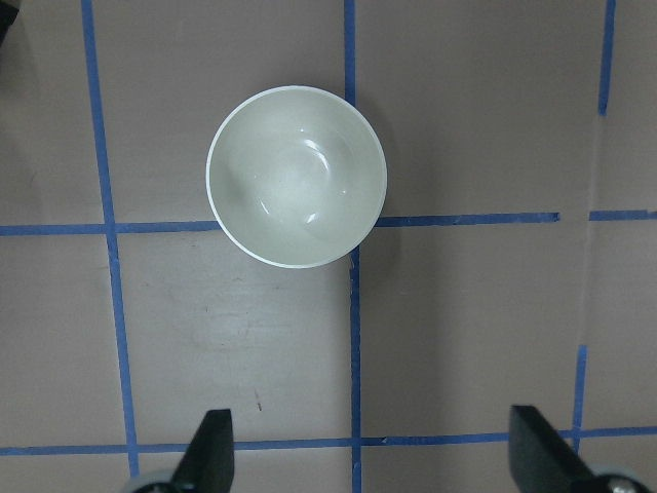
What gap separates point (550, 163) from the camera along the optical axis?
0.466 metres

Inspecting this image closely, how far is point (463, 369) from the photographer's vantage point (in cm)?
50.3

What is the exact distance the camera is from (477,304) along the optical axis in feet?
1.609

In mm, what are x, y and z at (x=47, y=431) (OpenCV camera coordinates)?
(-302, 196, 505)

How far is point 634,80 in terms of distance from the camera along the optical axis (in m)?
0.454

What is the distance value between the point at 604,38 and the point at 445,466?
0.463 metres

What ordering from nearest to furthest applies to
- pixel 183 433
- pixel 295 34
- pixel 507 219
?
1. pixel 295 34
2. pixel 507 219
3. pixel 183 433

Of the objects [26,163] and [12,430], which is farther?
[12,430]

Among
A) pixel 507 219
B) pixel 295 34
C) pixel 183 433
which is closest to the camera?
pixel 295 34

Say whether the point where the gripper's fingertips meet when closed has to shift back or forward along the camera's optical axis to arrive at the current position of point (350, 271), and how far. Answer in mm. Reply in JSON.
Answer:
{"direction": "forward", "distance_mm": 323}

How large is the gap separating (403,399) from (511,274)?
0.172 metres

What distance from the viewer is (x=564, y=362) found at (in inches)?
19.82

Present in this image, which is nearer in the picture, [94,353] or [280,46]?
[280,46]

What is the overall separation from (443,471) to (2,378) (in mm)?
480

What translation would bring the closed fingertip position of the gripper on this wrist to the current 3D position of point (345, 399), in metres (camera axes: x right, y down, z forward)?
(0.003, 0.103, 0.346)

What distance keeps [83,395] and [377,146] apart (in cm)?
39.6

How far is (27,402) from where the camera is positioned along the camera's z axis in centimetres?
49.9

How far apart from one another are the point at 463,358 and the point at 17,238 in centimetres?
46.6

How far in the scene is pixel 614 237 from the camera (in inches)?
18.91

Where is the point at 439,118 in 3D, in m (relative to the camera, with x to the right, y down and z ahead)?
(0.104, -0.125, 0.457)

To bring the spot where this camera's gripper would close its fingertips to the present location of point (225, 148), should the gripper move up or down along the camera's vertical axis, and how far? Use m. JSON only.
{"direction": "up", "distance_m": 0.144}

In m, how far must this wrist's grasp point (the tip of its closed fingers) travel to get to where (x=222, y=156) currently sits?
0.308

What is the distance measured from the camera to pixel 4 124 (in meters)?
0.448

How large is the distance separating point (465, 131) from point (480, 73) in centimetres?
5.5

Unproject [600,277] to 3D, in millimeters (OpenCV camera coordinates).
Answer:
(276, 30, 488)

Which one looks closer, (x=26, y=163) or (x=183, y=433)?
(x=26, y=163)

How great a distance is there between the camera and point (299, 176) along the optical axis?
466 millimetres
